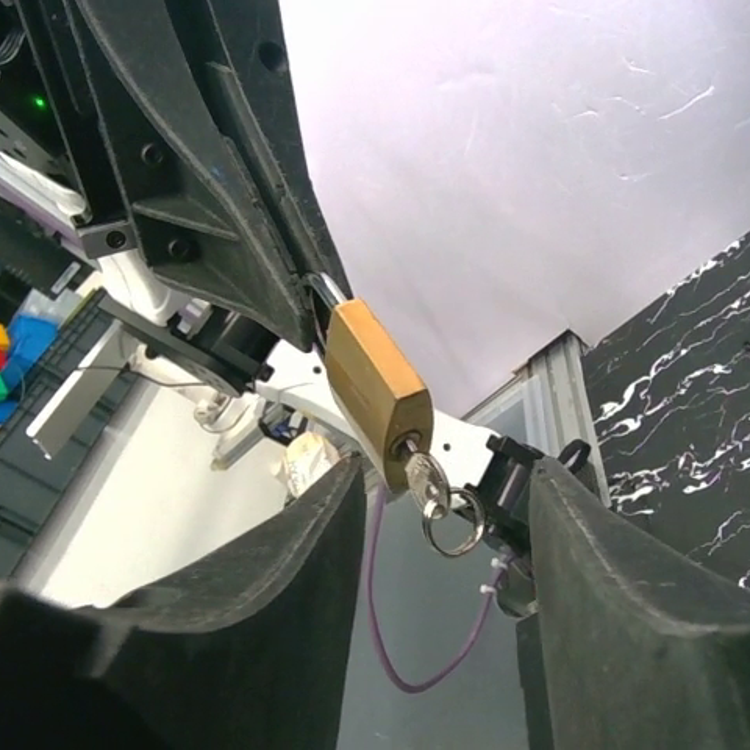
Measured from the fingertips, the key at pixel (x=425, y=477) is 0.6 centimeters away.
